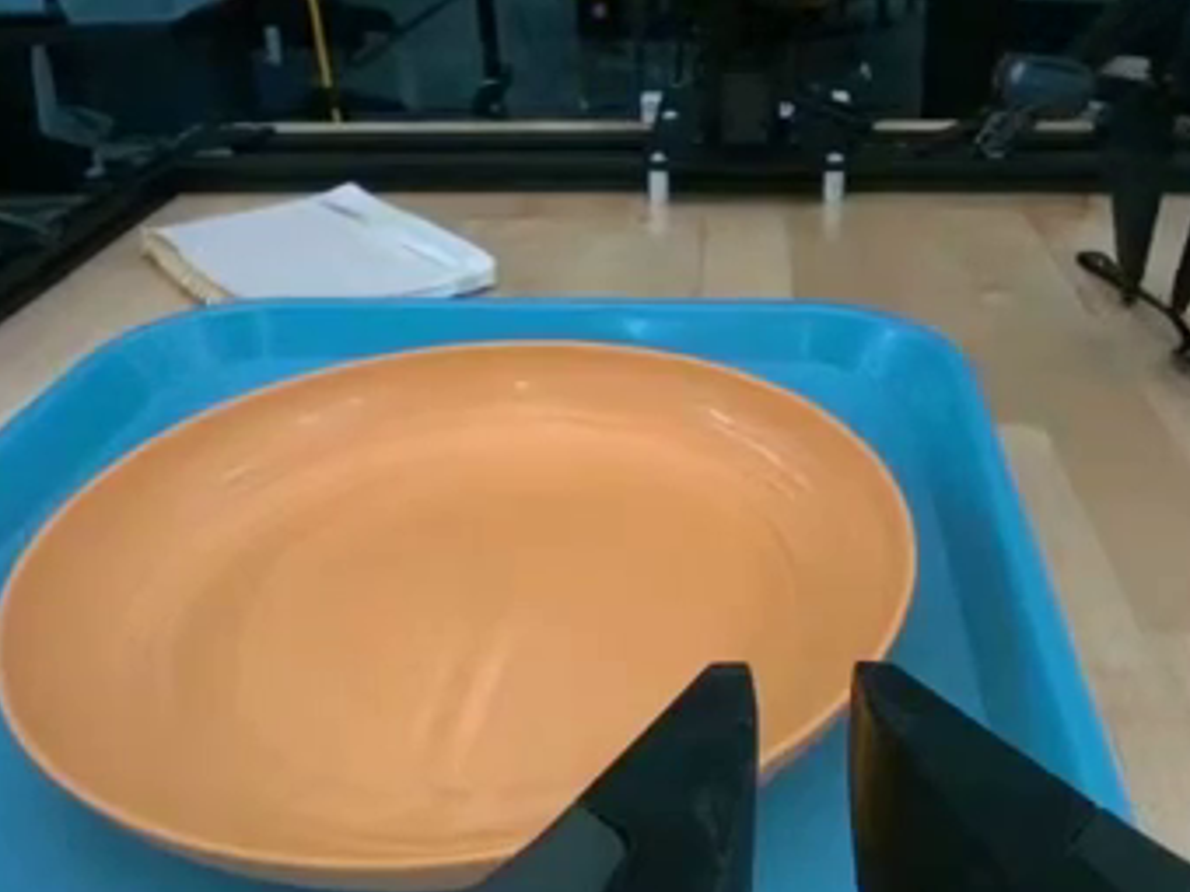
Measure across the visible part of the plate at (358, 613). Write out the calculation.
Real size ≈ 24.5 cm
Edge pixels: (31, 758), (869, 450)
Size in the image = √((869 - 31)² + (758 - 450)²) = 893 px
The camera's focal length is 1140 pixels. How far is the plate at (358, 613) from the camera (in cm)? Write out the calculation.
Distance = focal length · real size / size in the image = 1140 · 24.5 / 893 = 31.3 cm
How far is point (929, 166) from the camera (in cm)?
72.0
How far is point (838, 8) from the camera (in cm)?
66.1
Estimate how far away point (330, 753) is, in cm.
29.7
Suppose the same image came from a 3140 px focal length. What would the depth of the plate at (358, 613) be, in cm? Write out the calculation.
Distance = focal length · real size / size in the image = 3140 · 24.5 / 893 = 86.1 cm
